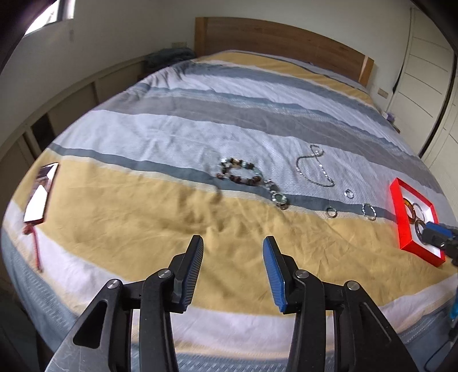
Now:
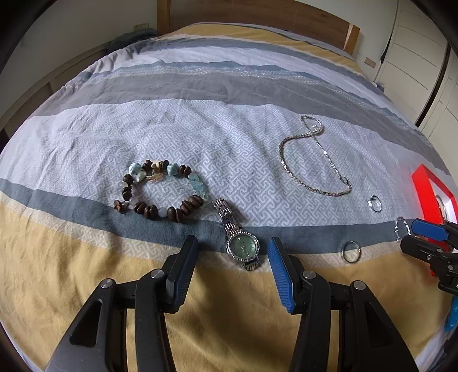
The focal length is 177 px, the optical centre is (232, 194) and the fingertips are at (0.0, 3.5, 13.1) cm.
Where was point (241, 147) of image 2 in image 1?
[277, 159]
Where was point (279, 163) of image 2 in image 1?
[295, 168]
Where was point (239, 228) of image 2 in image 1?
[277, 192]
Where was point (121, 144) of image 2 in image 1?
[209, 147]
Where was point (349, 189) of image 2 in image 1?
[333, 184]
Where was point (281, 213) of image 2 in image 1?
[295, 189]
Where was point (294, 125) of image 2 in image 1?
[305, 150]
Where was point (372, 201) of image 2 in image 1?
[347, 192]
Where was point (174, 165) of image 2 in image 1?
[246, 162]
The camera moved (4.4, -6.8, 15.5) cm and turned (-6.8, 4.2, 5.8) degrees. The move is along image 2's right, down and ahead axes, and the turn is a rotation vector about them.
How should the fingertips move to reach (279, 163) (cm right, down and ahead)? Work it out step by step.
Same point in image 1: (295, 168)
Lens distortion: small
With the camera's turn undone = (295, 168) rotated by (6.8, -4.2, -5.8) degrees = (278, 141)
Shift in y = 141 - 163 = -22 px
Pixels from centre = 141 - 194 = -53 px
Depth = (focal length * move down - pixels from centre * move ahead) / shift = (177 * (-6.8) - (-53) * 15.5) / (-22) = (-1203.6 - (-821.5)) / (-22) = -382.1 / (-22) = 17.4 cm
Right of the camera ~ 4.8 cm
Down from the camera ~ -3.1 cm
Offset = (right, down, depth) - fingertips = (4.8, -3.1, 17.4) - (0.0, 3.5, 13.1) = (4.8, -6.6, 4.3) cm
Between the fingers? no
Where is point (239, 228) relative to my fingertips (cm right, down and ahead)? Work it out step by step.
Same point in image 1: (277, 192)
Lens distortion: small
With the camera's turn undone = (277, 192) rotated by (6.8, -4.2, -5.8) degrees = (262, 167)
Shift in y = 167 - 228 = -61 px
Pixels from centre = 167 - 194 = -27 px
Depth = (focal length * move down - pixels from centre * move ahead) / shift = (177 * (-6.8) - (-27) * 15.5) / (-61) = (-1203.6 - (-418.5)) / (-61) = -785.1 / (-61) = 12.9 cm
Right of the camera = (x - centre x) * depth / focal length = (239 - 232) * 12.9 / 177 = 0.5 cm
Down from the camera = (y - centre y) * depth / focal length = (228 - 194) * 12.9 / 177 = 2.5 cm
Offset = (right, down, depth) - fingertips = (0.5, 2.5, 12.9) - (0.0, 3.5, 13.1) = (0.5, -1.0, -0.2) cm
Between the fingers? maybe
